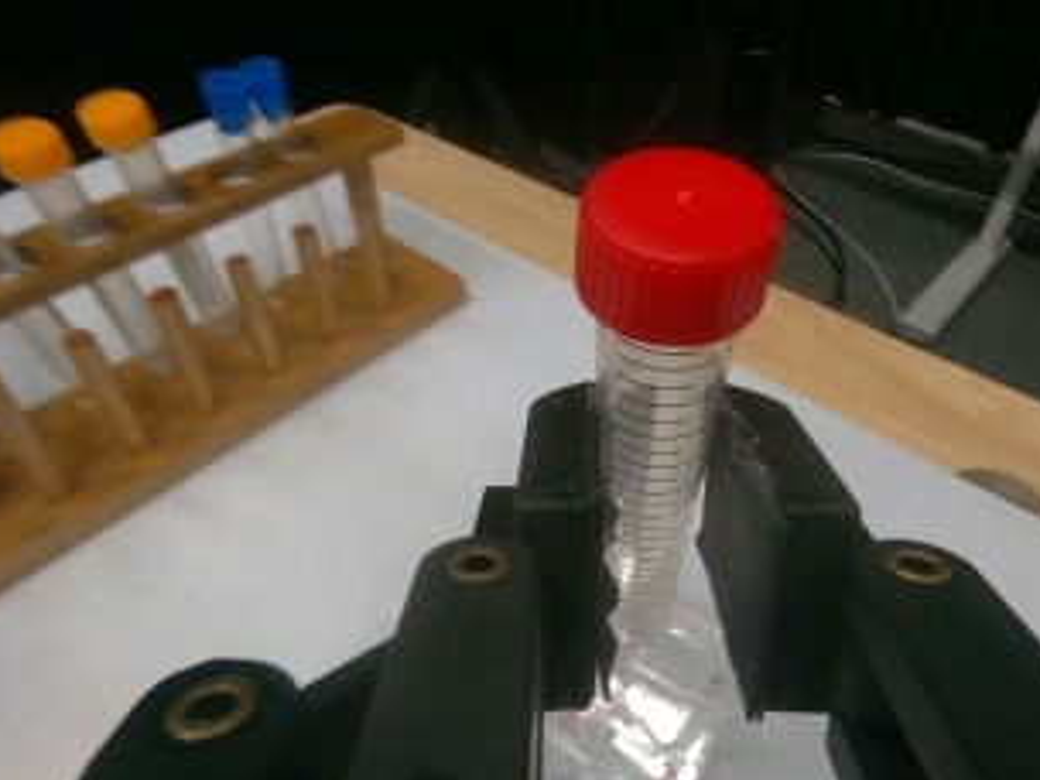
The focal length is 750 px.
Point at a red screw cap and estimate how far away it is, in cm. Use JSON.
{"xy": [679, 224], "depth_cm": 6.0}
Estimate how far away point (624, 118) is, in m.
1.520
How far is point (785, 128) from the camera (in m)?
1.637
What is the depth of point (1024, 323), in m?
1.417
